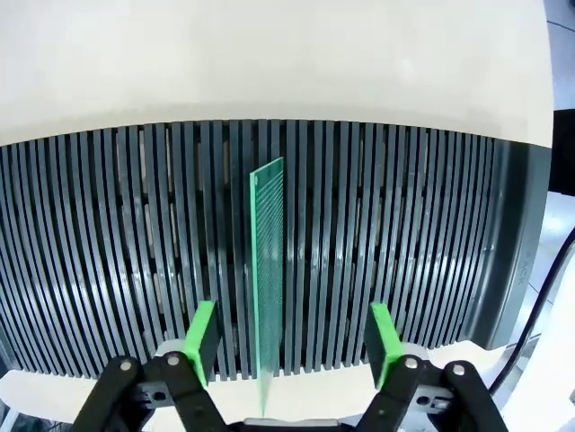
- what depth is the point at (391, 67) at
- Close to 19.5 cm.
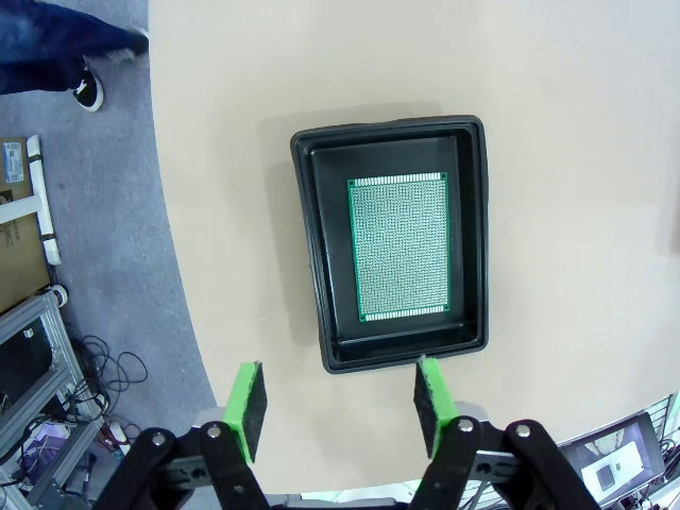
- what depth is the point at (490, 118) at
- Close to 27.8 cm.
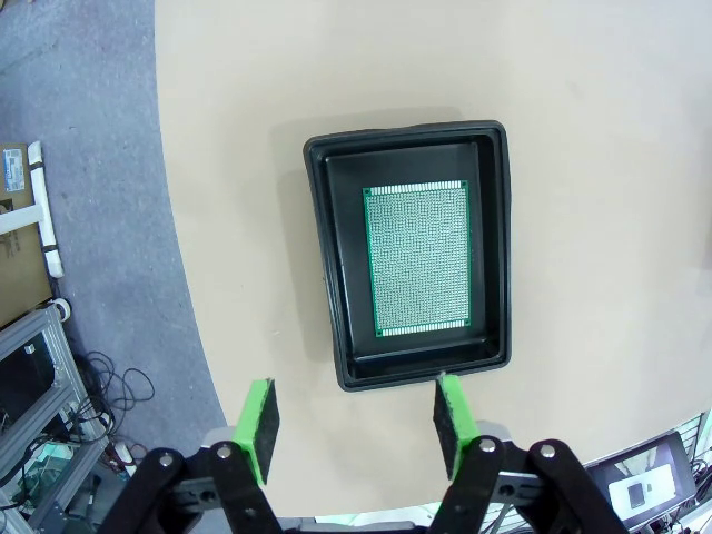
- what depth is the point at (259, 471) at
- Close to 11.3 cm.
